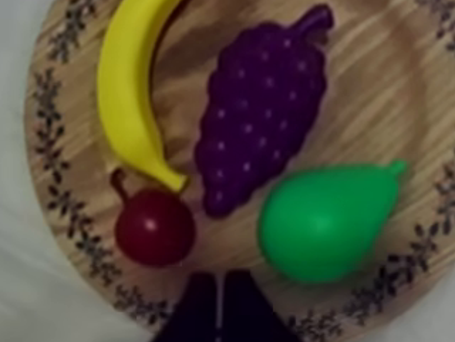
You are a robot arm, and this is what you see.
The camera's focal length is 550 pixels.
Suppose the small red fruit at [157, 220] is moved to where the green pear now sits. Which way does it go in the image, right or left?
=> right
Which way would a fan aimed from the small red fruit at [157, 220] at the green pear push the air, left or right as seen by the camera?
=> right
